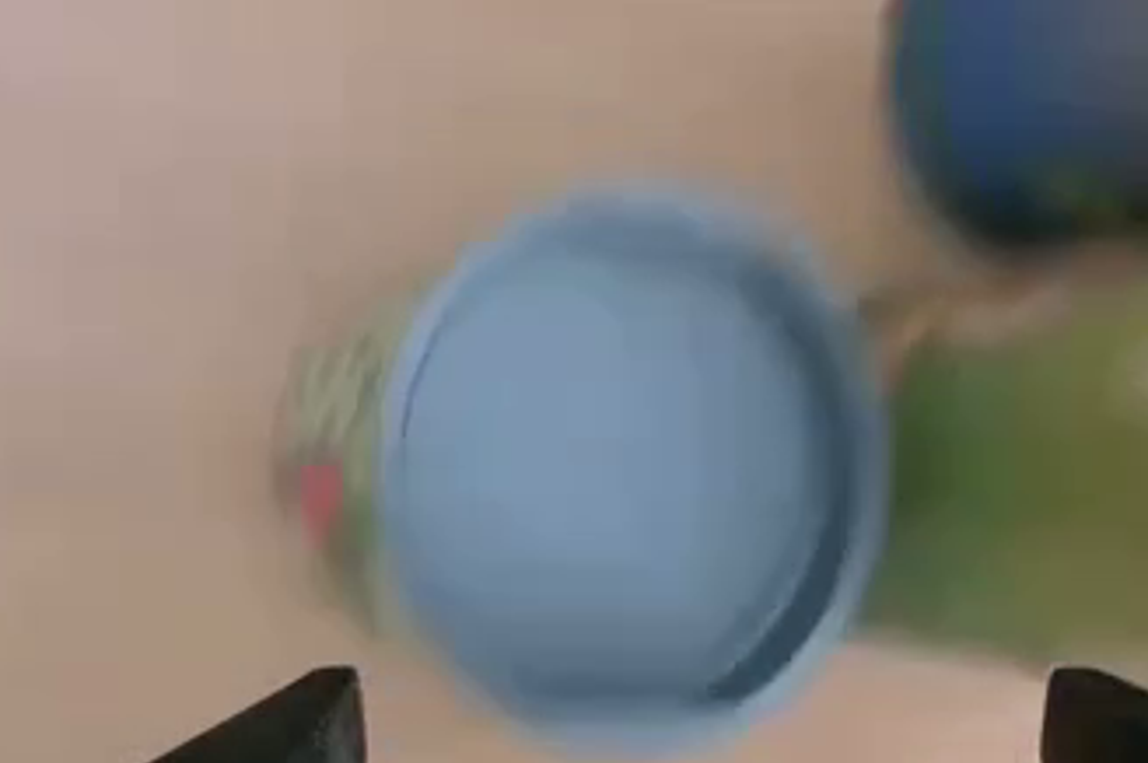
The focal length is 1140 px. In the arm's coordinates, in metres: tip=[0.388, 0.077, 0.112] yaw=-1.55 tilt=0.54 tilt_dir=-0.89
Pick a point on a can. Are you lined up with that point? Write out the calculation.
Can: pixel (579, 449)
Spot straight below the gripper: (614, 670)
Error right in the picture ≈ -0.004 m
Error up in the picture ≈ 0.025 m
Picture right, in the arm's axes = (cos(yaw), sin(yaw)) = (cos(-1.55), sin(-1.55)) = (0.021, -1.000)
Picture up, in the arm's axes = (-sin(yaw), cos(yaw)) = (1.000, 0.021)
Move = error right × picture right + error up × picture up = -0.004 × (0.021, -1.000) + 0.025 × (1.000, 0.021) = (0.025, 0.005) m
Goal = tip + move = (0.388, 0.077) + (0.025, 0.005) = (0.413, 0.082) m
Distance to move = √(0.025² + 0.005²) = 0.025 m
Lined up (within 0.02 m)? 0.025 ≥ 0.02, so no
